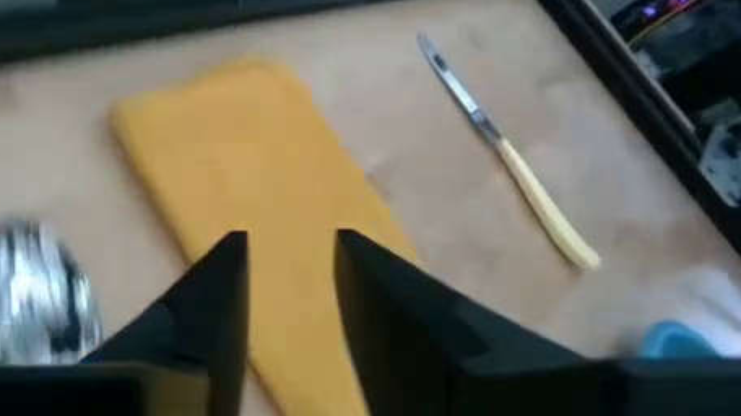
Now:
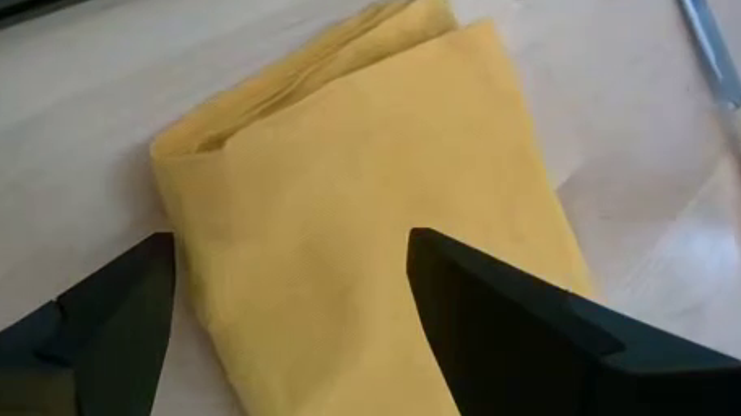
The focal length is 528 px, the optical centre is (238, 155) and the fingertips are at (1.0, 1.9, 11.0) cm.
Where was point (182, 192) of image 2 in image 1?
[136, 123]
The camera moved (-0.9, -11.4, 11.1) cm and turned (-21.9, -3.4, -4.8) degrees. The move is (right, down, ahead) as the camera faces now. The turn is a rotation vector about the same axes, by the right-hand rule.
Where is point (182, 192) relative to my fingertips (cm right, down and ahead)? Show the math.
In image 1: (136, 123)
Lens distortion: small
Without the rotation = (136, 123) rotated by (21.9, 3.4, 4.8) degrees = (172, -102)
Shift in y = -102 - 192 = -294 px
Pixels from centre = -102 - 155 = -257 px
Depth = (focal length * move down - pixels from centre * move ahead) / shift = (528 * (-11.4) - (-257) * 11.1) / (-294) = (-6019.2 - (-2852.7)) / (-294) = -3166.5 / (-294) = 10.8 cm
Right of the camera = (x - centre x) * depth / focal length = (182 - 238) * 10.8 / 528 = -1.1 cm
Down from the camera = (y - centre y) * depth / focal length = (192 - 155) * 10.8 / 528 = 0.8 cm
Offset = (right, down, depth) - fingertips = (-1.1, 0.8, 10.8) - (1.0, 1.9, 11.0) = (-2.1, -1.1, -0.2) cm
Would closing now pinch that exact spot? maybe
